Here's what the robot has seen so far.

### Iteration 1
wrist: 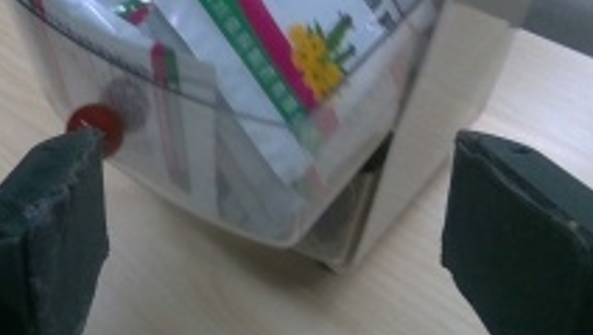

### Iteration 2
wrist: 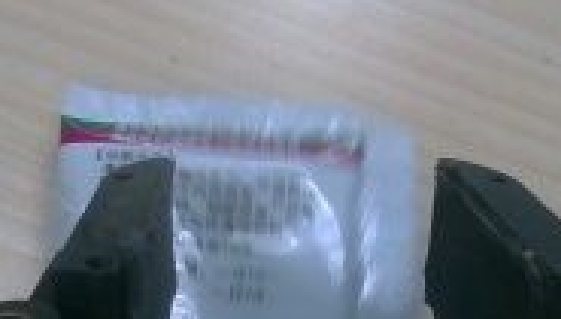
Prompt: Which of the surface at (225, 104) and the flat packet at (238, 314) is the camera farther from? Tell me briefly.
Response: The surface at (225, 104) lies farther out.

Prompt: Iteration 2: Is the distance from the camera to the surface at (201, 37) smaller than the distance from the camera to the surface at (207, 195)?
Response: no

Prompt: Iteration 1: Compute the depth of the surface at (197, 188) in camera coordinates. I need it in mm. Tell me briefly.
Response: About 180 millimetres from the camera.

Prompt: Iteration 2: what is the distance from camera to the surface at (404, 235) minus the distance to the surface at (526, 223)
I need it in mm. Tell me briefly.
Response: The gap is 60 millimetres.

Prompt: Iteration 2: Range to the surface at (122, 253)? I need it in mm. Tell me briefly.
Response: It's 71 millimetres away.

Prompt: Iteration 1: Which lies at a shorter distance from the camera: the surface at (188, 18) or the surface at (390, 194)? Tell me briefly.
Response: It's the surface at (188, 18).

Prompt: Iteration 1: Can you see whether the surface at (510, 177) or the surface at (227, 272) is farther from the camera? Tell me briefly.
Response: The surface at (227, 272) sits farther back.

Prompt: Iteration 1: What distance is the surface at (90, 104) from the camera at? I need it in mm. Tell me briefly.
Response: Somewhere near 172 millimetres.

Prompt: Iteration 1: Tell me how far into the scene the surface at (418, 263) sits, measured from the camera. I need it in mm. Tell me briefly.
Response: Around 313 millimetres.

